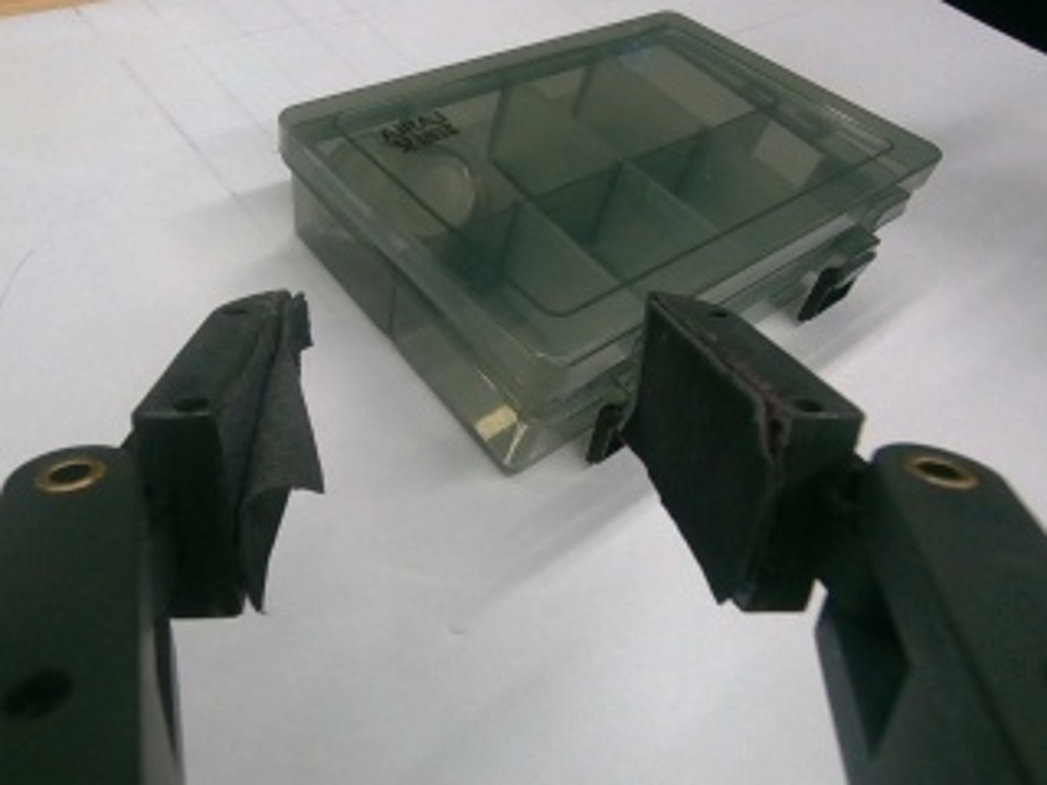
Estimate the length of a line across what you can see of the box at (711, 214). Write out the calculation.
True size ≈ 21.7 cm
Opposite edges: (357, 304), (940, 156)
Apparent size = sqrt((940 - 357)^2 + (304 - 156)^2) = 601 px
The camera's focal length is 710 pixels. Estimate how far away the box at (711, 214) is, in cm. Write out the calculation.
Distance from the camera = focal length * true size / apparent size = 710 * 21.7 / 601 = 25.6 cm
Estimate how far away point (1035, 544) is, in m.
0.064
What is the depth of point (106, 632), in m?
0.056
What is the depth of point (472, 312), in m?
0.191
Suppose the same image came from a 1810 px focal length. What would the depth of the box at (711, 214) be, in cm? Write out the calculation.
Distance from the camera = focal length * true size / apparent size = 1810 * 21.7 / 601 = 65.4 cm
